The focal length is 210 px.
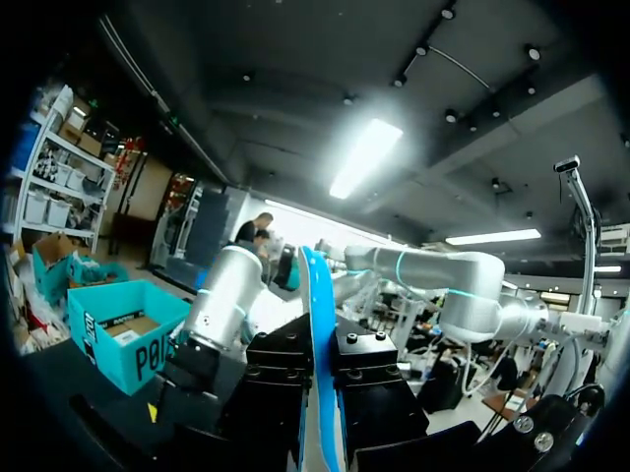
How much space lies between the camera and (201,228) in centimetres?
168.4

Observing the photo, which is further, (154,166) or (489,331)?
(154,166)

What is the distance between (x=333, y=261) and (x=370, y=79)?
176.5 centimetres

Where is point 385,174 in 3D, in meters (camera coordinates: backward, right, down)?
(-3.051, 1.014, -1.057)

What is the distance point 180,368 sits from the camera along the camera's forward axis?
0.209 meters

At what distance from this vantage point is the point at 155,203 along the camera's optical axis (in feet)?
10.423

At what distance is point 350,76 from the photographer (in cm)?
156.5

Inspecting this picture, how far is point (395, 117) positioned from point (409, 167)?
2.980 feet

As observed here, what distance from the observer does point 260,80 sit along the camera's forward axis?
186.2cm

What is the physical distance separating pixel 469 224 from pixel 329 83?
3514mm

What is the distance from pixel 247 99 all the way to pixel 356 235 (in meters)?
3.763

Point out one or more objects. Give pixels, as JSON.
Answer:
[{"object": "teal shoebox", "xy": [118, 339]}, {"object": "blue insole", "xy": [317, 305]}]

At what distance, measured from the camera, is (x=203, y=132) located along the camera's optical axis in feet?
8.679

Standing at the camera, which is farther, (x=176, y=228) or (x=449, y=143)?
(x=176, y=228)

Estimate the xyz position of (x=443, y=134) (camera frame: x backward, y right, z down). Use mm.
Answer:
(-1808, 1371, -1205)

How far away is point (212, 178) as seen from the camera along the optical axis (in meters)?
4.291

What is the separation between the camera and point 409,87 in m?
1.425

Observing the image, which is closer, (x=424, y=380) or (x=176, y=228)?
(x=424, y=380)
